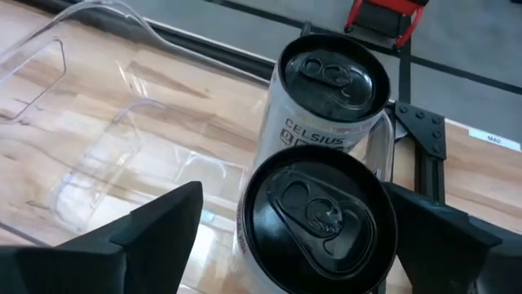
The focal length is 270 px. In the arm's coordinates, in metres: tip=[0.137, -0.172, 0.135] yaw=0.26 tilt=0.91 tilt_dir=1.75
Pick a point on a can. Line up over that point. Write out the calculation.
Can: pixel (316, 235)
Going straight down, the gripper lands at: (290, 194)
Gap right in the image ≈ 0.005 m
Gap up in the image ≈ -0.020 m
Image right, in the arm's axes = (cos(yaw), sin(yaw)) = (cos(0.26), sin(0.26)) = (0.966, 0.257)
Image up, in the arm's axes = (-sin(yaw), cos(yaw)) = (-0.257, 0.966)
Move = gap right * image right + gap up * image up = 0.005 * (0.966, 0.257) + (-0.020) * (-0.257, 0.966) = (0.010, -0.018) m
Target = tip + move = (0.137, -0.172) + (0.010, -0.018) = (0.147, -0.190) m
Distance to move = sqrt(0.010^2 + (-0.018)^2) = 0.021 m
Lined up already (within 0.02 m)? 0.021 >= 0.02, so no
